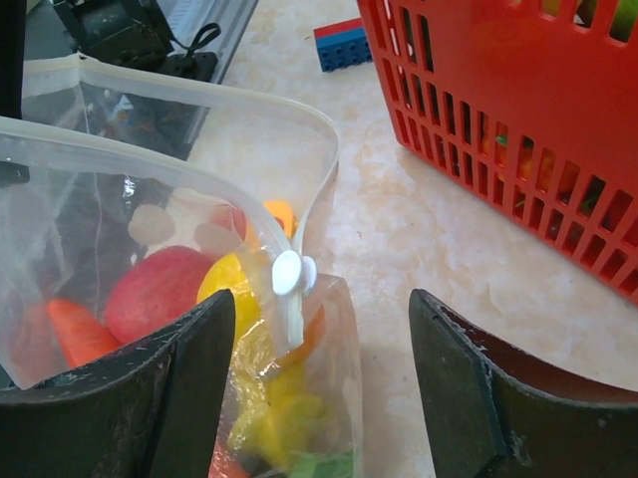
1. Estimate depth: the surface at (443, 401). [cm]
Close to 10.5 cm.
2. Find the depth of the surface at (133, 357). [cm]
Around 9.0 cm.
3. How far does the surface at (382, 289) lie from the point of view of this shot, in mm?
337 mm or so.
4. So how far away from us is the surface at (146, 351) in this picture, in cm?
The camera is 9.3 cm from the surface at (146, 351).
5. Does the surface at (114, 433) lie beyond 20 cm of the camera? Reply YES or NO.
NO
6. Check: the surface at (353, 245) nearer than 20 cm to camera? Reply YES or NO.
NO
